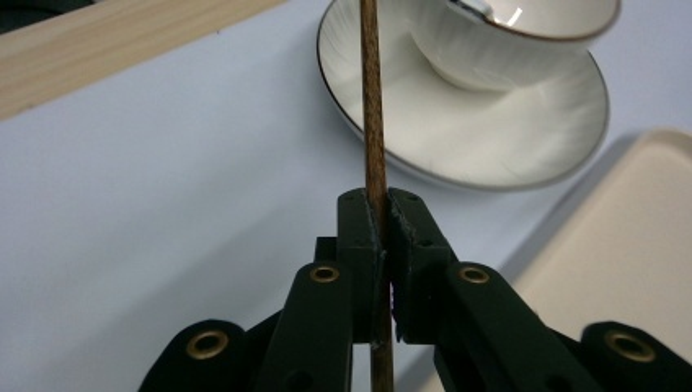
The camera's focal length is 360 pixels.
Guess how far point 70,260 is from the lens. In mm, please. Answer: 166
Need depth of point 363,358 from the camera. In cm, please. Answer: 16.1
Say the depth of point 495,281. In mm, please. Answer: 66
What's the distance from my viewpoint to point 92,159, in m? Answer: 0.190
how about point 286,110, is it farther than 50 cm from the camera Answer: No.
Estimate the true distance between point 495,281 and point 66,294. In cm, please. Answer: 18.3
